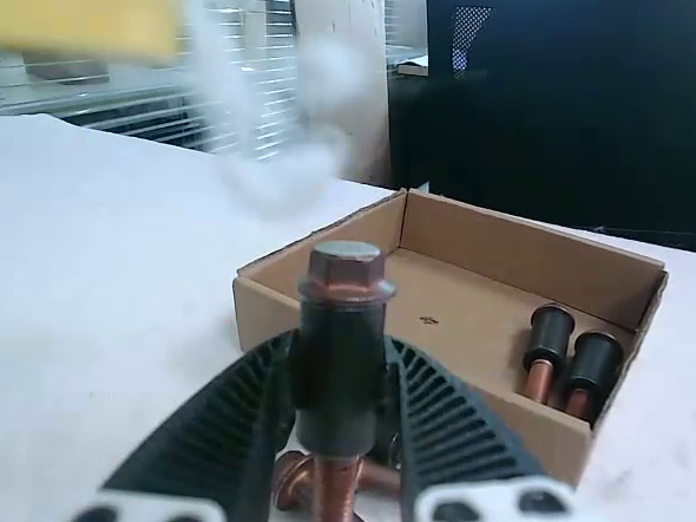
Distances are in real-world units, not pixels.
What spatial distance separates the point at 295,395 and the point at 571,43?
2.127ft

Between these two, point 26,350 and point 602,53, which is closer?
point 26,350

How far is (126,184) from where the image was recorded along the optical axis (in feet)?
1.623

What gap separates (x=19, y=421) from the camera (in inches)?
9.36

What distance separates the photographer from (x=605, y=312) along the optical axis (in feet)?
1.014

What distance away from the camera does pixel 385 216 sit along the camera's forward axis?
0.360m

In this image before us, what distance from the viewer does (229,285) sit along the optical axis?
0.341m

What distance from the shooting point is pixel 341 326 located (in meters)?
0.116

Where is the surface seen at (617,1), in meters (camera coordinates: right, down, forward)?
(0.303, -0.291, 0.590)

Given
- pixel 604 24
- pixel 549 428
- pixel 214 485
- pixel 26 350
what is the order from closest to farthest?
pixel 214 485, pixel 549 428, pixel 26 350, pixel 604 24

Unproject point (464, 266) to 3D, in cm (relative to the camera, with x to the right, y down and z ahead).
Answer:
(8.1, 0.4, 36.6)

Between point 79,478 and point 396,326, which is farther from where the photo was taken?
point 396,326

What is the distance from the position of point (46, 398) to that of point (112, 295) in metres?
0.085

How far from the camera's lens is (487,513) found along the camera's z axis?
0.240ft

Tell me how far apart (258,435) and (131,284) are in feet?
0.882

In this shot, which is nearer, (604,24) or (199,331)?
(199,331)

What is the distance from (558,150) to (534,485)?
0.686 meters

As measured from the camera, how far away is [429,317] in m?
0.313

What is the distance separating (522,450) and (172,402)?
0.199m

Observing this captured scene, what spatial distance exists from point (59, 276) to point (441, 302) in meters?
0.239

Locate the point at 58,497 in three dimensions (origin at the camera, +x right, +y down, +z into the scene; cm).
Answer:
(-10.9, 8.9, 20.3)

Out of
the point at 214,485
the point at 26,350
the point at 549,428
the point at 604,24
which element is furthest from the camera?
the point at 604,24

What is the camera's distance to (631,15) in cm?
59.1
